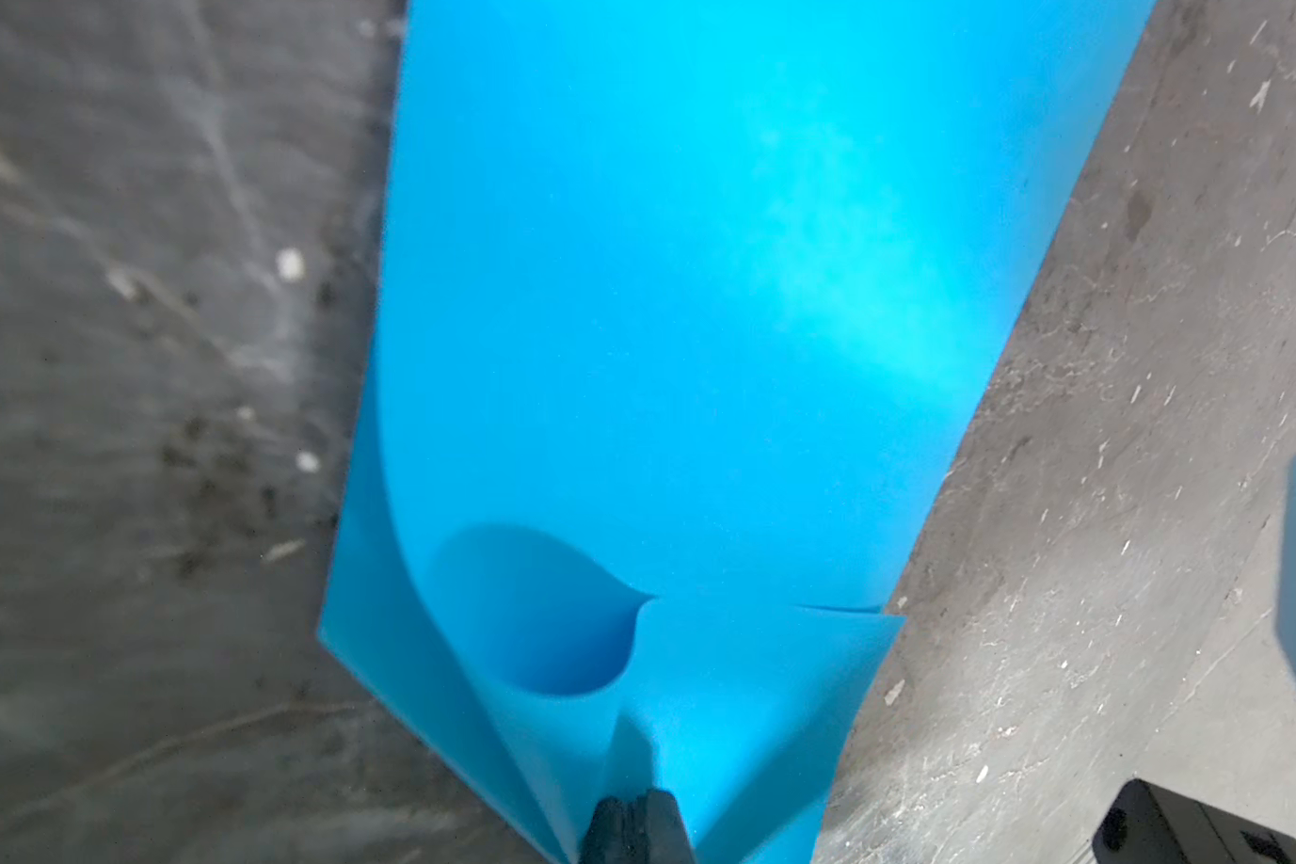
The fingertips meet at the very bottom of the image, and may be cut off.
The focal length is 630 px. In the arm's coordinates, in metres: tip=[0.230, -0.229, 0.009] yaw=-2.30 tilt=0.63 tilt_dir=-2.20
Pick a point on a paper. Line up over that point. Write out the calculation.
Paper: pixel (663, 283)
Going straight down, the gripper lands at: (613, 822)
Gap right in the picture ≈ 0.006 m
Gap up in the picture ≈ 0.075 m
Picture right, in the arm's axes = (cos(yaw), sin(yaw)) = (cos(-2.30), sin(-2.30)) = (-0.666, -0.746)
Picture up, in the arm's axes = (-sin(yaw), cos(yaw)) = (0.746, -0.666)
Move = gap right × picture right + gap up × picture up = 0.006 × (-0.666, -0.746) + 0.075 × (0.746, -0.666) = (0.052, -0.054) m
Target = tip + move = (0.230, -0.229) + (0.052, -0.054) = (0.282, -0.283) m
Length of the move = √(0.052² + (-0.054)²) = 0.075 m
Lined up before moving (within 0.02 m)? 0.075 ≥ 0.02, so no
